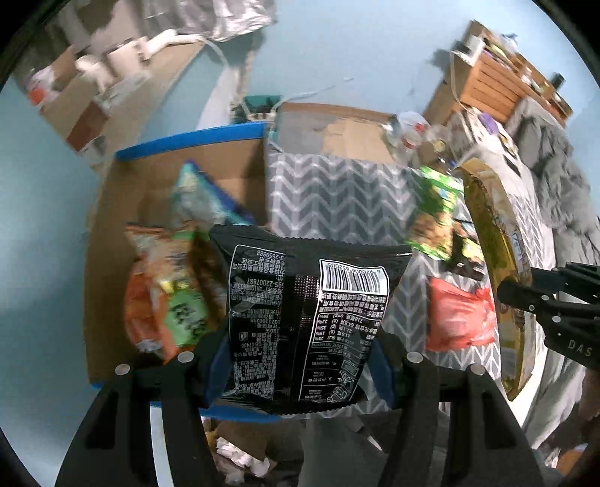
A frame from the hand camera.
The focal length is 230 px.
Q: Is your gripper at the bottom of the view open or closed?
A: It is partly open, with its two fingers apart on either side of a packet.
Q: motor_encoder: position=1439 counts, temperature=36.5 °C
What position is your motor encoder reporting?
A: The motor encoder reports a position of 1439 counts.
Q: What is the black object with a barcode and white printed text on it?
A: It is a black packet, with its printed label and barcode facing the camera.
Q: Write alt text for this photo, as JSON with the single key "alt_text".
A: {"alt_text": "Wrist-camera view of a gripper at a black packet, with a cardboard box of colourful packets on the left and more packets on a grey and white zigzag-patterned cloth."}
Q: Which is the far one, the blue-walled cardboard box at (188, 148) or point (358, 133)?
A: Point (358, 133)
